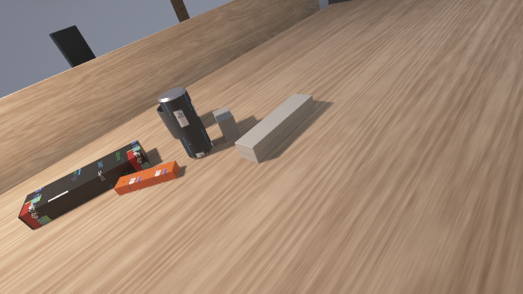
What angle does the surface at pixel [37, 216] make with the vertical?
0 degrees
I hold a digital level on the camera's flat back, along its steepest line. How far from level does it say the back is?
57 degrees
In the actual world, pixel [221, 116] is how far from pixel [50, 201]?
35.0 cm
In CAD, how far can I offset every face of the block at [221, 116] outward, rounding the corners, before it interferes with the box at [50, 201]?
16.3 cm
